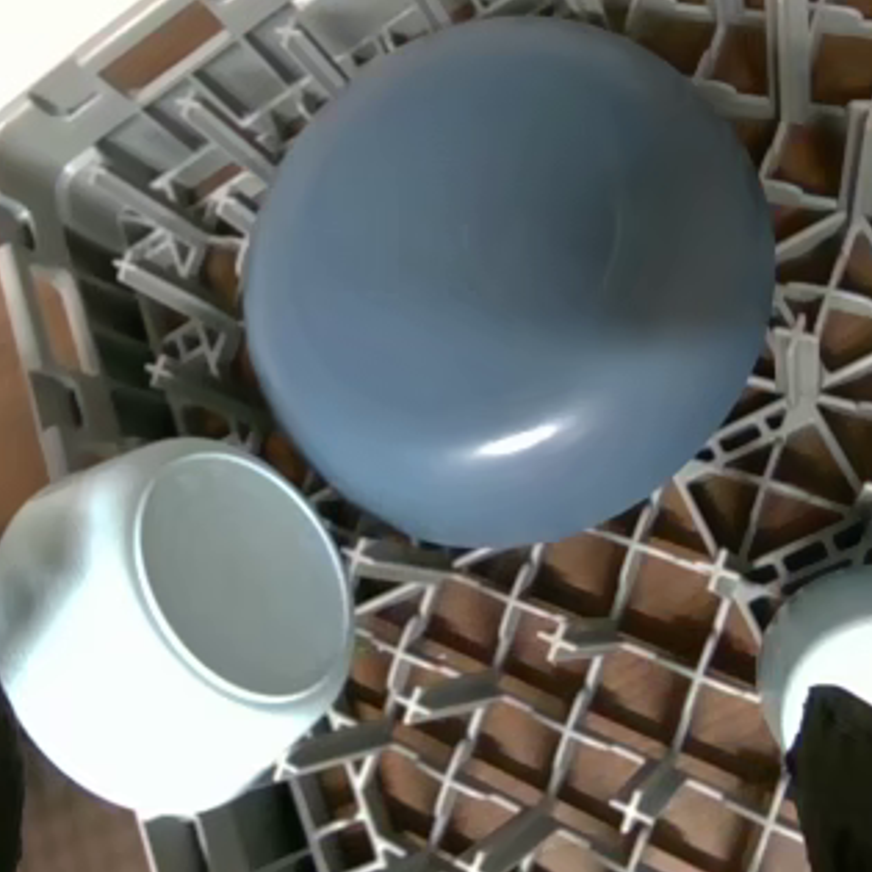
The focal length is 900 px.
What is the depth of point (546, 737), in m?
0.360
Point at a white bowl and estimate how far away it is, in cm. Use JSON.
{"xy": [164, 613], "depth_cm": 23.9}
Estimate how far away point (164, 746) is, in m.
0.242
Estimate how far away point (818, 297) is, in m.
0.338
